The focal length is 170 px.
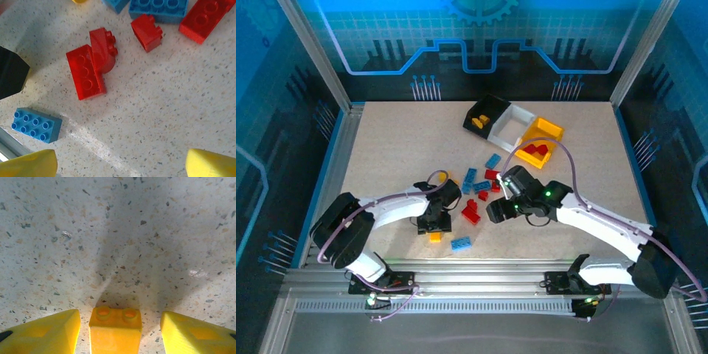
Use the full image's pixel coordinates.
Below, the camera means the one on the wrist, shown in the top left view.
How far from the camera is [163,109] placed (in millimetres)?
205

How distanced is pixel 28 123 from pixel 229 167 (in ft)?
0.763

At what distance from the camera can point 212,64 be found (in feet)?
0.639

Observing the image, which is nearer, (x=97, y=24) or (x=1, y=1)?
(x=1, y=1)

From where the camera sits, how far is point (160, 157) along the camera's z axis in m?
0.202

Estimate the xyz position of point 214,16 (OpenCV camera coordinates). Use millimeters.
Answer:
(101, -75, 177)

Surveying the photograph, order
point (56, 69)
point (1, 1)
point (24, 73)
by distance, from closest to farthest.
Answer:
point (1, 1), point (24, 73), point (56, 69)

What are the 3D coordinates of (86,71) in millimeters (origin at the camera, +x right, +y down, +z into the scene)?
(-39, -21, 209)

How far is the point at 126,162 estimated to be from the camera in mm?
212

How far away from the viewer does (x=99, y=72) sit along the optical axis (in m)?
0.212

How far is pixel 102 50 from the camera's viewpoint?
19.6cm

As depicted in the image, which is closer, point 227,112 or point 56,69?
point 227,112

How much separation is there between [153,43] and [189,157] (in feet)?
0.443

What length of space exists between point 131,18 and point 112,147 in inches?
6.55

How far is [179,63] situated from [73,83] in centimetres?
14.2

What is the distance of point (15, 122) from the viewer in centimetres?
23.0

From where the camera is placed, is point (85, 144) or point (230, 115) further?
point (85, 144)

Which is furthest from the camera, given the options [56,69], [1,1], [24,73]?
[56,69]

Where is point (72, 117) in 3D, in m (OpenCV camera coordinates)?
(-0.063, 0.040, 0.234)

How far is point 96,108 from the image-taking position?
226mm

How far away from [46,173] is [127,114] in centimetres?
14.4

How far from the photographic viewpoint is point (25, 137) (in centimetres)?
25.1

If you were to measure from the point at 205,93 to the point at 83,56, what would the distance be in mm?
152
